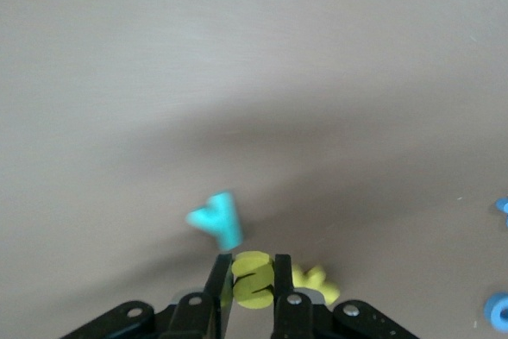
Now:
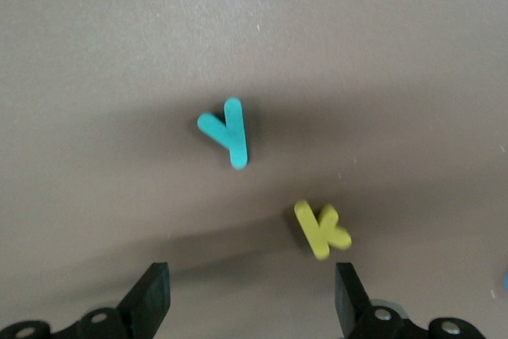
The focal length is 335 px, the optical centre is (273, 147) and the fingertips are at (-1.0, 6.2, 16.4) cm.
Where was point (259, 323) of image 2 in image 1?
out of view
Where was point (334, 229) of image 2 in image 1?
[322, 283]
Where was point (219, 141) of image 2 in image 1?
[209, 230]
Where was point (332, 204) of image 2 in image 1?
[321, 265]
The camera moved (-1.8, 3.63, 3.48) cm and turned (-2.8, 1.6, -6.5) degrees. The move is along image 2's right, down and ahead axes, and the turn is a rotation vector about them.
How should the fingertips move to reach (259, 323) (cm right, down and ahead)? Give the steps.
In image 1: out of view, so can't triangulate
Estimated depth: about 19.8 cm
Right of the camera = (x - centre x) * depth / focal length = (259 - 273) * 19.8 / 335 = -0.8 cm
Down from the camera = (y - centre y) * depth / focal length = (323 - 147) * 19.8 / 335 = 10.4 cm
Offset = (right, down, depth) - fingertips = (-0.8, 10.4, 19.8) - (-1.0, 6.2, 16.4) = (0.2, 4.2, 3.4) cm
Is that point where the fingertips would close? no
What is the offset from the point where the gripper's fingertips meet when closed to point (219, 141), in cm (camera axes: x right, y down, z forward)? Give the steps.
In image 1: (209, 230)
Lens distortion: small
With the camera's turn undone = (209, 230) rotated by (2.8, -1.6, 6.5) degrees = (192, 205)
Disparity in y = 205 - 141 = 64 px
Pixels from centre = 205 - 147 = 58 px
Depth = (focal length * move down - pixels from centre * move ahead) / disparity = (335 * 3.63 - 58 * 3.48) / 64 = (1216.05 - 201.84) / 64 = 1014.21 / 64 = 15.8 cm
Right of the camera = (x - centre x) * depth / focal length = (219 - 273) * 15.8 / 335 = -2.5 cm
Down from the camera = (y - centre y) * depth / focal length = (141 - 147) * 15.8 / 335 = -0.3 cm
Offset = (right, down, depth) - fingertips = (-2.5, -0.3, 15.8) - (-1.0, 6.2, 16.4) = (-1.5, -6.5, -0.6) cm
Is that point where the fingertips would close? no
